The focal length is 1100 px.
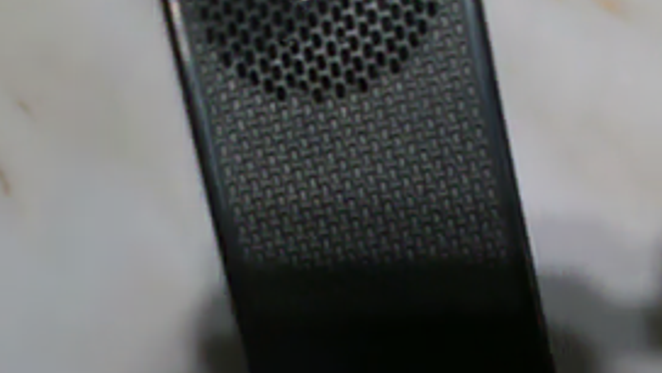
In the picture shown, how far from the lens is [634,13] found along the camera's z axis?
0.878ft

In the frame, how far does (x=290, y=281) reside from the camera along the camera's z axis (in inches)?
8.42

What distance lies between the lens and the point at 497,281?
0.214 metres

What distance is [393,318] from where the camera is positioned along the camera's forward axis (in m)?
0.214

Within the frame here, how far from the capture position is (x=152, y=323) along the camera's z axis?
270 millimetres

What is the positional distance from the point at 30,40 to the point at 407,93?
105mm

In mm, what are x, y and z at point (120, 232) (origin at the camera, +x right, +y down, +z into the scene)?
(-52, 11, 269)

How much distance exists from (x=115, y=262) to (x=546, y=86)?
0.112m

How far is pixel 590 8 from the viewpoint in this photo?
0.268 metres

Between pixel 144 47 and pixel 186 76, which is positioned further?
pixel 144 47

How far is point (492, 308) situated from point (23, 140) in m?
0.125

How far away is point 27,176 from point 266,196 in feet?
0.274

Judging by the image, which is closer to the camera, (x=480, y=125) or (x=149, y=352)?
(x=480, y=125)

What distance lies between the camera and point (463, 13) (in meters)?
0.211

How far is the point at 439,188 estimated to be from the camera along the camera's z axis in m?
0.213

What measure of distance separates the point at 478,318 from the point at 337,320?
0.027 metres

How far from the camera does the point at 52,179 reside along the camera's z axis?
26.8 centimetres

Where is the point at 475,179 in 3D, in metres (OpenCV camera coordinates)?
(0.028, -0.001, 0.213)

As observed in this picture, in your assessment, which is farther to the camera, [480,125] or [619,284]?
[619,284]

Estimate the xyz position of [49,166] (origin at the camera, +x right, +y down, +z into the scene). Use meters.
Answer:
(-0.069, -0.005, 0.268)

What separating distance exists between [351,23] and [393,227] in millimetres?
40
